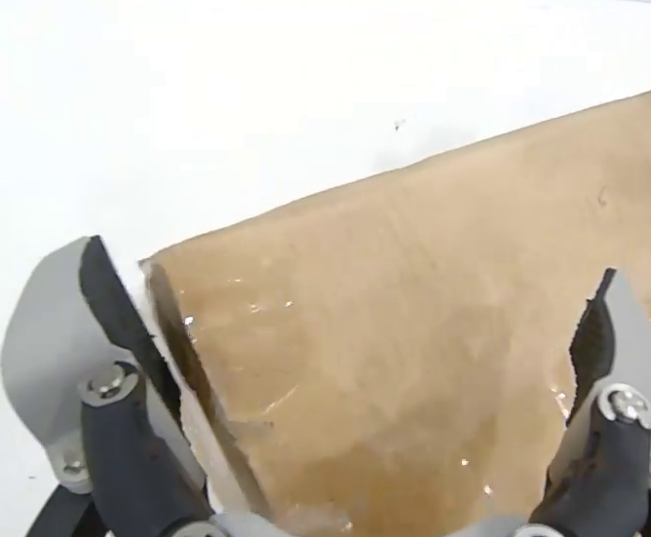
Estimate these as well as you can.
What's the range from the camera to the point at (190, 355)?
a: 0.052 m
b: 0.115 m
b
Find the real distance, not the image one, between the point at (67, 37) and the point at (72, 263).
a: 0.065 m
b: 0.129 m
c: 0.259 m
d: 0.032 m
c
Depth estimate for the point at (574, 257), please.
a: 0.015 m
b: 0.161 m
c: 0.073 m
d: 0.034 m
b
Which is at a greater distance from the camera, the point at (637, 166) or the point at (72, 263)?
a: the point at (637, 166)
b: the point at (72, 263)
a
What distance is the point at (398, 107) from the camera at?
a: 1.578 m
b: 0.756 m
c: 0.362 m
c
